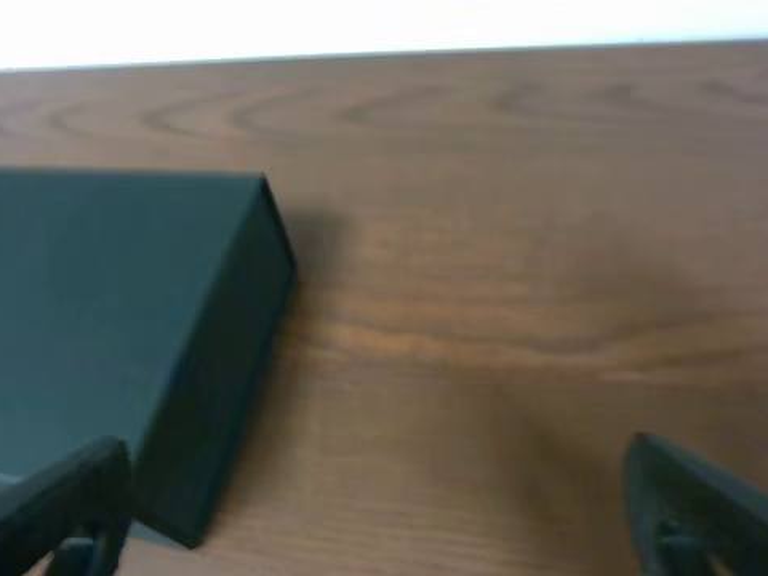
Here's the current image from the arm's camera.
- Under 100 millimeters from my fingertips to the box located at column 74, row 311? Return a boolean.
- false
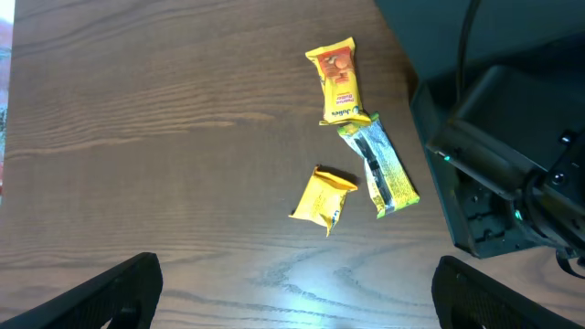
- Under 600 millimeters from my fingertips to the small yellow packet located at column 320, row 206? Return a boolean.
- true
